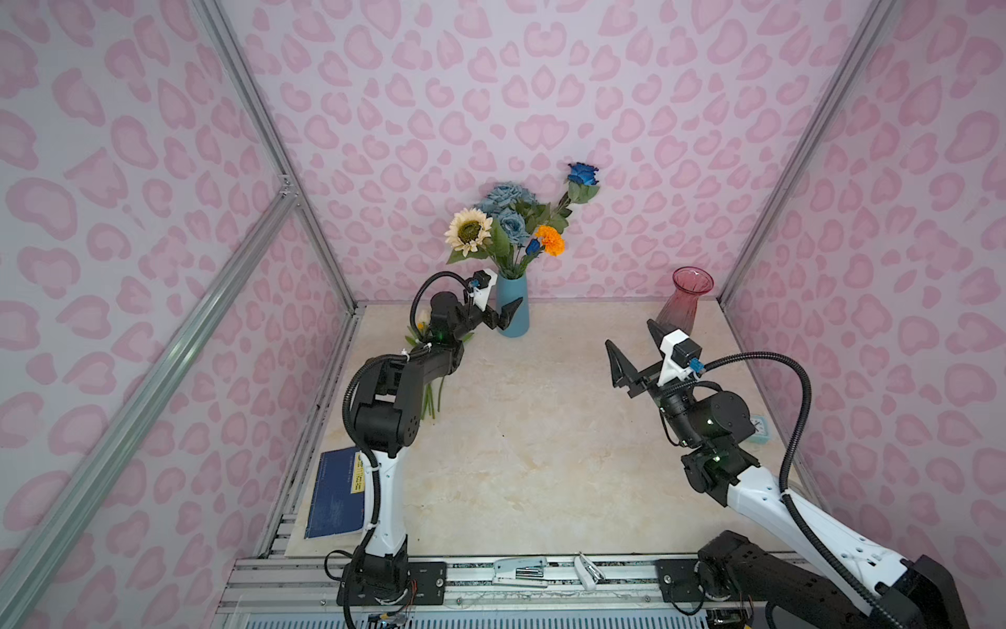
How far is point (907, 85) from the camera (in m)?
0.688
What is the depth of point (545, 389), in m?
1.038
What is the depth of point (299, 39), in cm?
74.8
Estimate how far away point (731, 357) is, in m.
0.529
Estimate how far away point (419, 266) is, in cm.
115.3
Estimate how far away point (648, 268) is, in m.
1.167
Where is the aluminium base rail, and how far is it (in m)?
(599, 593), 0.739 m
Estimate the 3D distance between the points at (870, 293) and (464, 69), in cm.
92.6
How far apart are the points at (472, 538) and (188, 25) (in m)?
1.064
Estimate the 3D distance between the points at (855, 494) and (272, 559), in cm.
120.9
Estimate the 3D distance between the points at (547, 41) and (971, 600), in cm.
118.2
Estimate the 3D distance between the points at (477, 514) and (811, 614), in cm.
57.0
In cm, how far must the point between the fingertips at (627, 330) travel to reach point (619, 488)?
40.1
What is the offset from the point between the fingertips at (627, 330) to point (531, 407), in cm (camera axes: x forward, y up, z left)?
32.1, -19.1, 15.6
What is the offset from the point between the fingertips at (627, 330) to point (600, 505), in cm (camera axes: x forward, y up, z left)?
16.7, -37.5, 1.1
